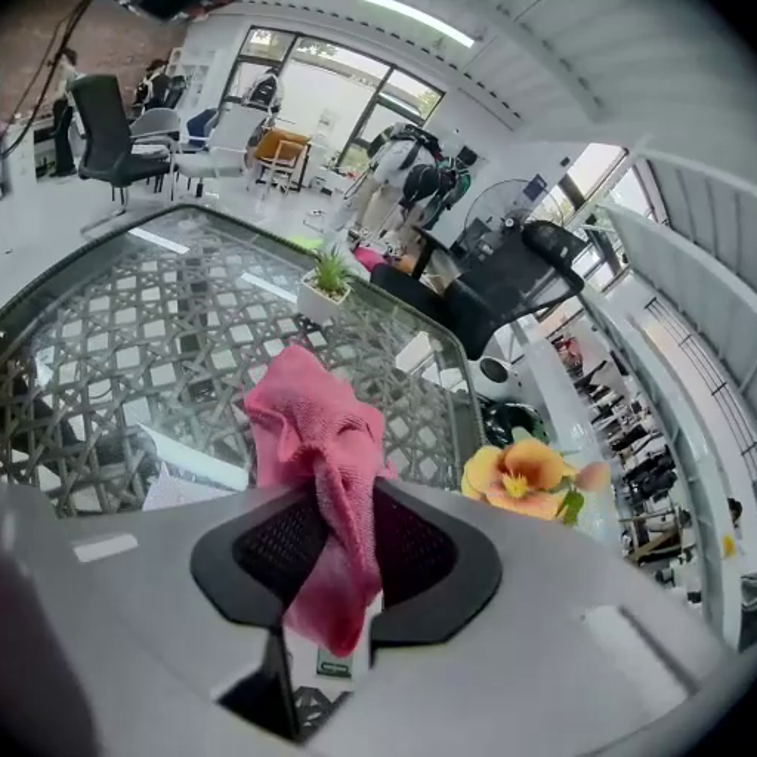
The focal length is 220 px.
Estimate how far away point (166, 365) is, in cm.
17.1
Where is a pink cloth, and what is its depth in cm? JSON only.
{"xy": [312, 429], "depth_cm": 10.5}
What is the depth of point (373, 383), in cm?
28.2
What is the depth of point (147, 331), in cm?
17.5
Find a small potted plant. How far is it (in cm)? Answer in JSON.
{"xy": [326, 287], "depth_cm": 25.2}
